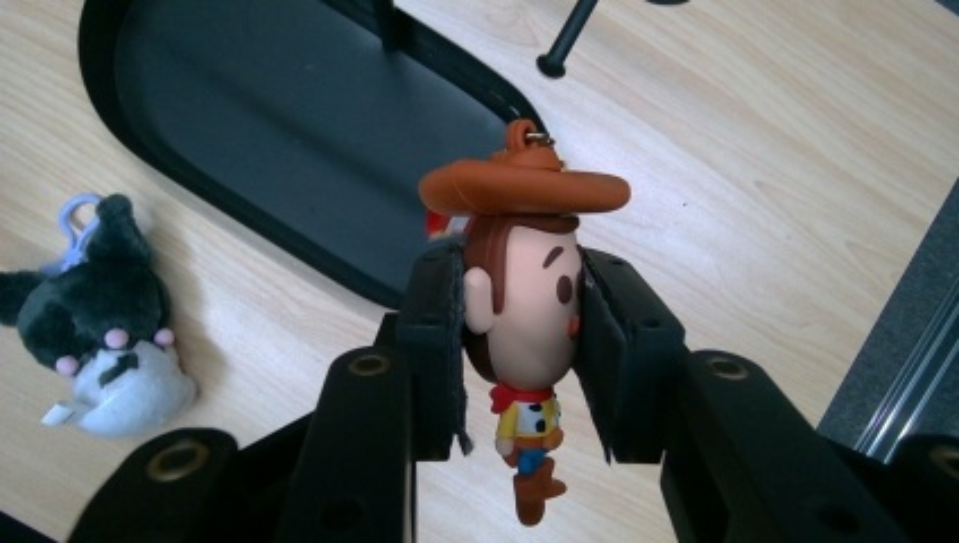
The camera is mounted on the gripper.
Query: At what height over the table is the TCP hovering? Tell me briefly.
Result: The drop is 8.1in.
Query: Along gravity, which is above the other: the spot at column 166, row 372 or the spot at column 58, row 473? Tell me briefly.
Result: It's the spot at column 166, row 372.
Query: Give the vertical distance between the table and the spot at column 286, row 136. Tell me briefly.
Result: It's 0.0in up.
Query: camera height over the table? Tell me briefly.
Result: It's 12.5in up.
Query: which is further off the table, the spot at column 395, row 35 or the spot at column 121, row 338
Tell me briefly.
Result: The spot at column 121, row 338 is higher.
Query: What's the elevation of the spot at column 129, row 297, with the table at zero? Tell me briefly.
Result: Its height is 1.4in.
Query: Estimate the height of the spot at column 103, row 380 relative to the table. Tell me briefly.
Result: Its height is 2.0in.
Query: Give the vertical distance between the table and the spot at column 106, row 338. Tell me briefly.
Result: Its height is 1.8in.
